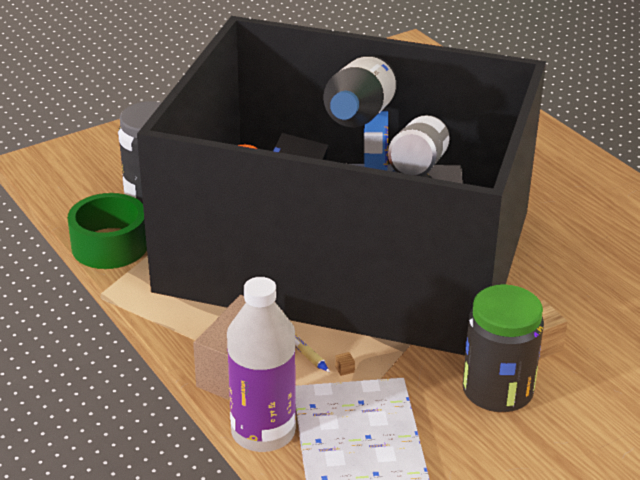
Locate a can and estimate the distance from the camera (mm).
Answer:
(418,146), 1381 mm

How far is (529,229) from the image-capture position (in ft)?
5.34

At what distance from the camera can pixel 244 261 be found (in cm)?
144.6

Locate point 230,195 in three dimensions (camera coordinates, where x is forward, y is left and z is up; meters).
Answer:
(1.398, 0.098, 0.049)

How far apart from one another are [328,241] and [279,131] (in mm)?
332

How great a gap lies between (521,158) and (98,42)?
2523 millimetres

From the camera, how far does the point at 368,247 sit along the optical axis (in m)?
1.38

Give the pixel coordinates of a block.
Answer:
(345, 363)

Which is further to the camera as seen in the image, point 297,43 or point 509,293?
point 297,43

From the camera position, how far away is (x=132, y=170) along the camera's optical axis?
158.4cm

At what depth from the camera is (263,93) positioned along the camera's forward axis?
1659 mm

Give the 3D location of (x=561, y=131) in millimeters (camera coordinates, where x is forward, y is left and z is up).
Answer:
(1824, -344, 155)

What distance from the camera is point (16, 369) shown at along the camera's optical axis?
102.32 inches

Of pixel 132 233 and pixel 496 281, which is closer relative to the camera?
pixel 496 281

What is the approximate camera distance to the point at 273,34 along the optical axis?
160.4 cm

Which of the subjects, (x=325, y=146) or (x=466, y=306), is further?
(x=325, y=146)

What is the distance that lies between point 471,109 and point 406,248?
0.29 meters

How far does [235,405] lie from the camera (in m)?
1.29

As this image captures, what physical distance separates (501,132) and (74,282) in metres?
1.48
